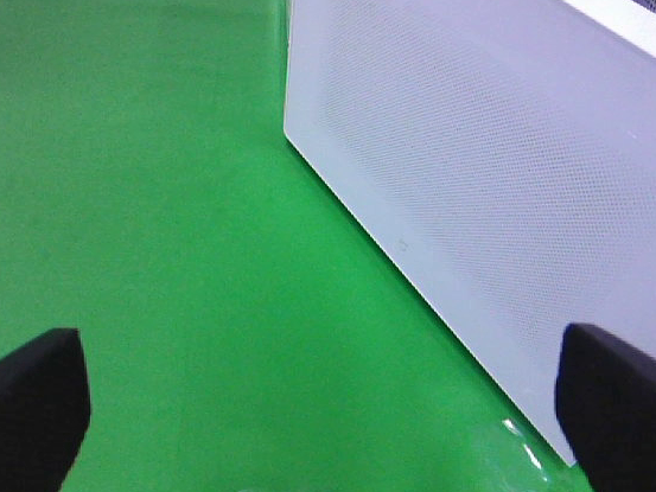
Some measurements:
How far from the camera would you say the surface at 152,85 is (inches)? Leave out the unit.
22.4
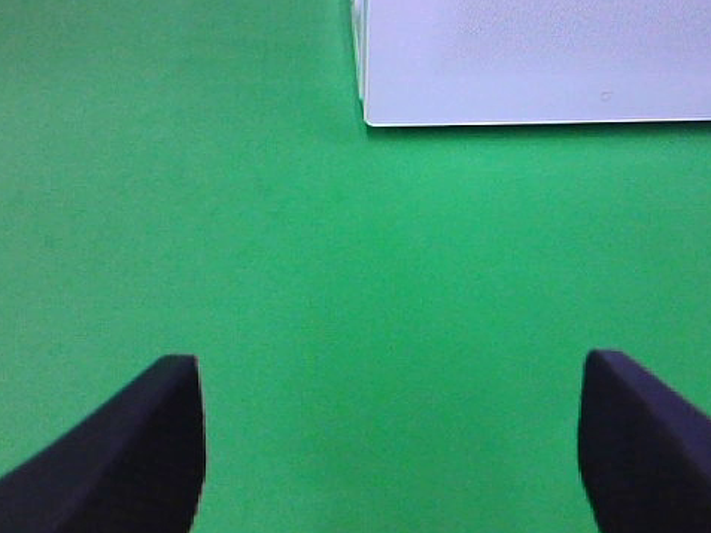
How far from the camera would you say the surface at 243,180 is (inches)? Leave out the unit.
20.2
